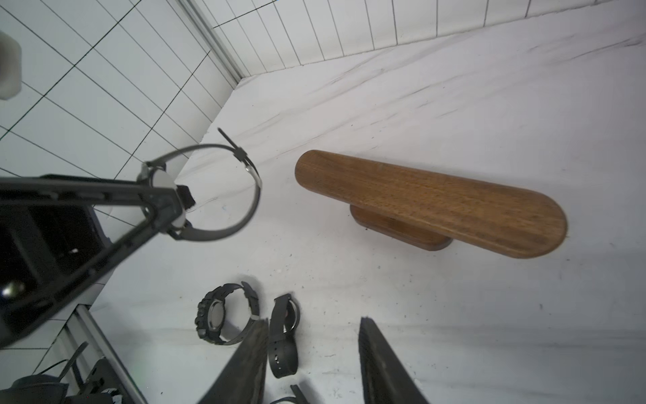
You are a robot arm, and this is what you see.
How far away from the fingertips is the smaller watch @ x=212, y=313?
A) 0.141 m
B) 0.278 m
B
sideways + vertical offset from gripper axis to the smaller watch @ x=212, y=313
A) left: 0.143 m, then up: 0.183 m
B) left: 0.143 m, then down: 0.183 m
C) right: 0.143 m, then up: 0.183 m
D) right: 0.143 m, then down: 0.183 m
B
